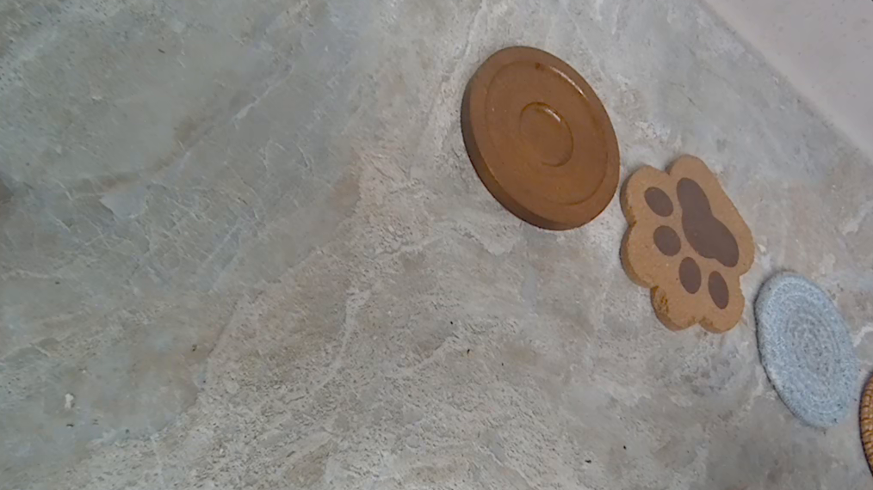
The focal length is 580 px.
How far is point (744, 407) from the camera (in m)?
0.38
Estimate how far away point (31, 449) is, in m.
0.21
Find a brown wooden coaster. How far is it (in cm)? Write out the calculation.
Position in the image: (536, 126)
Edges: (481, 66), (599, 213)
Size in pixels = √((599 − 481)² + (213 − 66)²) = 189 px
True size ≈ 10.8 cm
Depth = focal length × true size / size in pixels = 580 × 10.8 / 189 = 33.1 cm
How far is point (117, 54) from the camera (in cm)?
25.5
